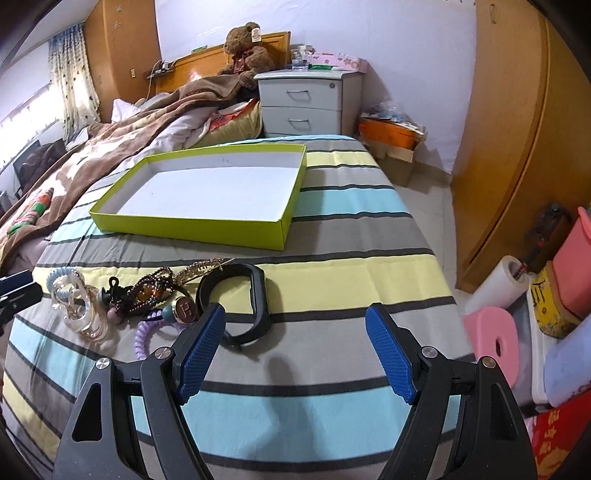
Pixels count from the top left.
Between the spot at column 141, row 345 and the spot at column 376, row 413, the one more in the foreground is the spot at column 376, row 413.
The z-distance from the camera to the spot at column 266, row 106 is 0.908 m.
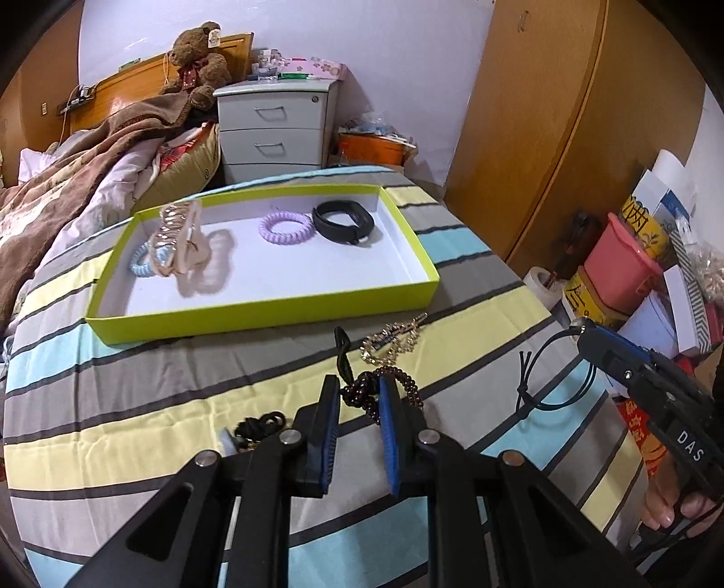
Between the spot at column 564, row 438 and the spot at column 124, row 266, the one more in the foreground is the spot at column 564, row 438.
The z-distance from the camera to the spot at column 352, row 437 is 0.155 m.
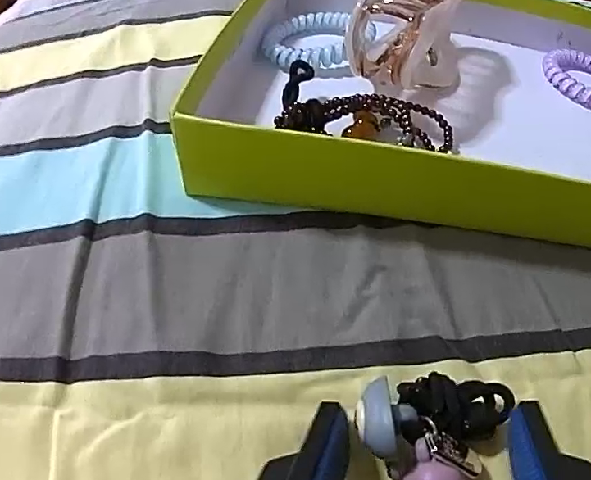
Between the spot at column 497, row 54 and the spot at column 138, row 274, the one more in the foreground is the spot at column 138, row 274.
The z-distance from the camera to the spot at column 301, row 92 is 0.210 m.
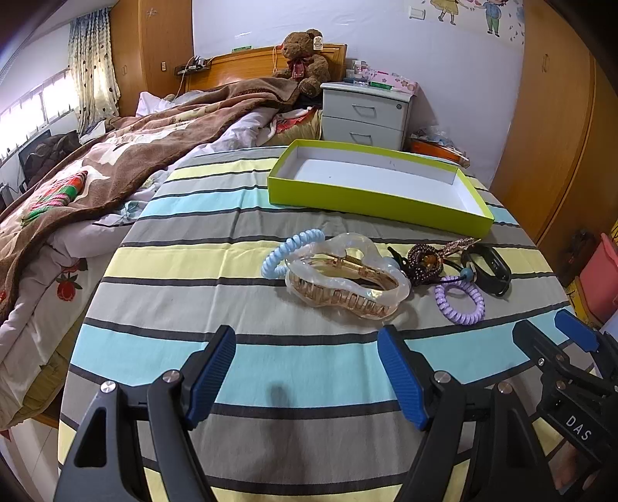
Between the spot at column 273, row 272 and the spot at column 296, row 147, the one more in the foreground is the spot at column 273, row 272.
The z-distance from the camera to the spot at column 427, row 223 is 0.245 m.
